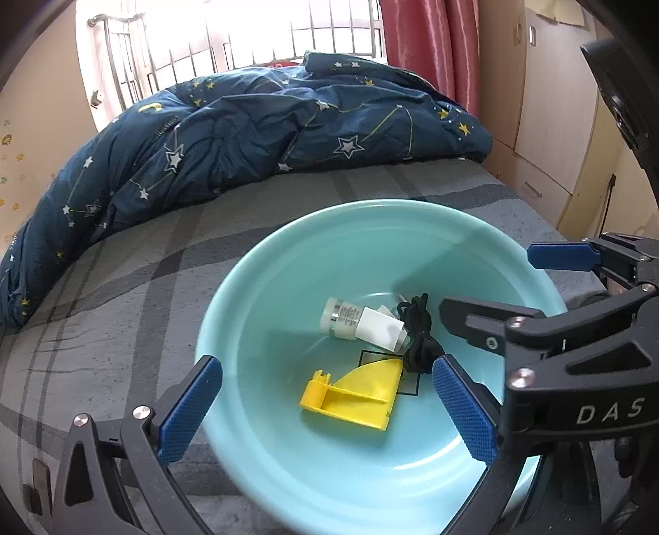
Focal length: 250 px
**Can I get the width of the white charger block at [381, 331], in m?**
About 0.030 m

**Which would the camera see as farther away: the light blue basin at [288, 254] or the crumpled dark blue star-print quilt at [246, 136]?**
The crumpled dark blue star-print quilt

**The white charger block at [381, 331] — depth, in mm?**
About 214 mm

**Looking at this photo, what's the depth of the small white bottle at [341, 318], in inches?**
About 9.0 in

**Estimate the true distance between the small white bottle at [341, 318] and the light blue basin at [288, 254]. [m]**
About 0.075 m

